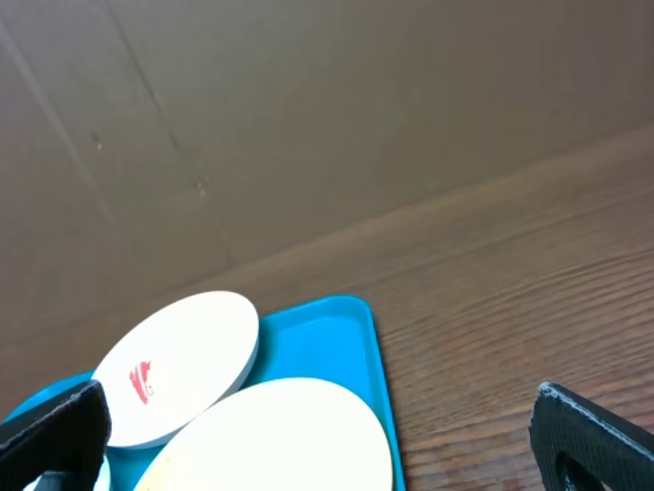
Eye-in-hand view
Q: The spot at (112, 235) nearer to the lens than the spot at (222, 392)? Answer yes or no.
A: no
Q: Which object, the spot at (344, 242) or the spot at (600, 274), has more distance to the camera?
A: the spot at (344, 242)
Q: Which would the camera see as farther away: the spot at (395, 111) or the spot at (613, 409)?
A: the spot at (395, 111)
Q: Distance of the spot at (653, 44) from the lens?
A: 546 millimetres
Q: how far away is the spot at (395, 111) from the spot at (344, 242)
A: 183 millimetres
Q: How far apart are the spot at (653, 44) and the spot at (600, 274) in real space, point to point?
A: 371 millimetres
